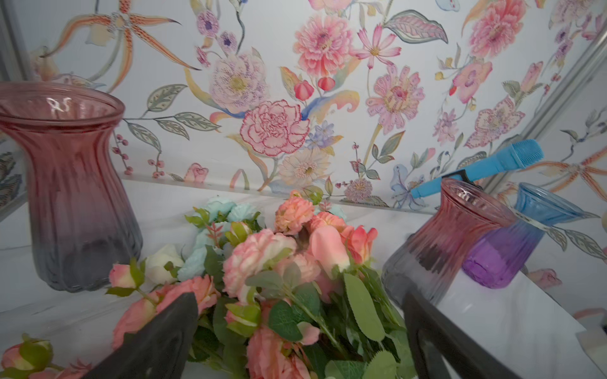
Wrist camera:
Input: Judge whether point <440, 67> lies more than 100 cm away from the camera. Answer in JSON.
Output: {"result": false}
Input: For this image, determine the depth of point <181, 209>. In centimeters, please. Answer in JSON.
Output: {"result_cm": 42.6}
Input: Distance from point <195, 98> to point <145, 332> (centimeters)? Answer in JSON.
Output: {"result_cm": 45.6}
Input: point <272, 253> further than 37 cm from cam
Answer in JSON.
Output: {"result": false}
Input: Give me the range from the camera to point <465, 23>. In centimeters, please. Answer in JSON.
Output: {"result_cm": 46.5}
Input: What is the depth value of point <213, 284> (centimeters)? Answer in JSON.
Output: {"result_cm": 23.8}
